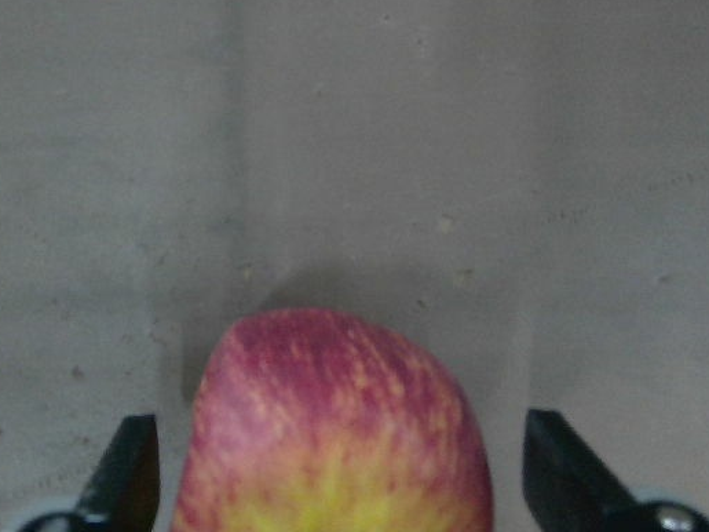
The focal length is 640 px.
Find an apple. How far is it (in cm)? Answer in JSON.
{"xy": [332, 427], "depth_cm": 10.2}
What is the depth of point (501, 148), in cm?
15.5
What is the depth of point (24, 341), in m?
0.16
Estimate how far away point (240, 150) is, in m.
0.15
